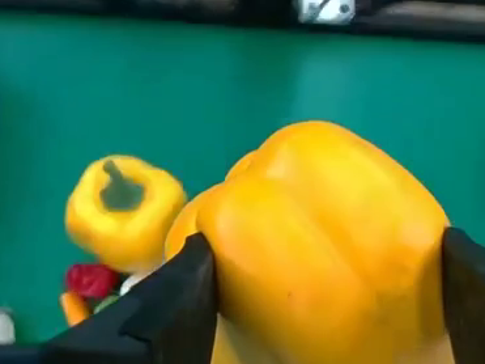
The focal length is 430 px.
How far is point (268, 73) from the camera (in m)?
0.418
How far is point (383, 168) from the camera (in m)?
0.101
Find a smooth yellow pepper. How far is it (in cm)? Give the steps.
Location: (126, 203)
Edges: (101, 260), (145, 162)
Span in pixels = √((145 − 101)² + (260 − 162)²) = 107 px
Physical span ≈ 7.1 cm
Depth = focal length × physical span ÷ span in pixels = 430 × 7.1 ÷ 107 = 28.5 cm
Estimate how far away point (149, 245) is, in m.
0.282
